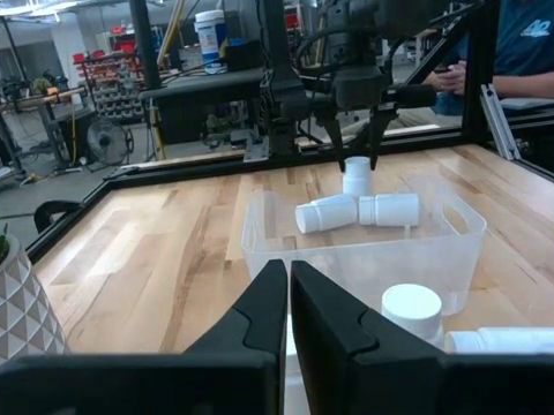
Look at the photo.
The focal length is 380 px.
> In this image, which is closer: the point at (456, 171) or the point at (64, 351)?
the point at (64, 351)
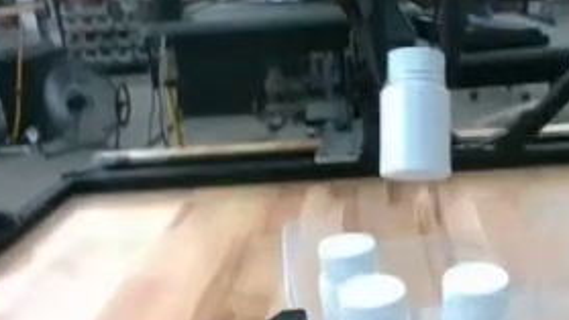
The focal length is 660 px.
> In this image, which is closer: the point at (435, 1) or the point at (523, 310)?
the point at (435, 1)
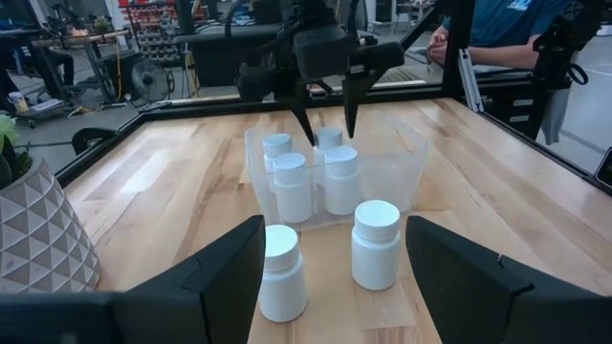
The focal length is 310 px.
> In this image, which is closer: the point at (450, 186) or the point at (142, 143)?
the point at (450, 186)
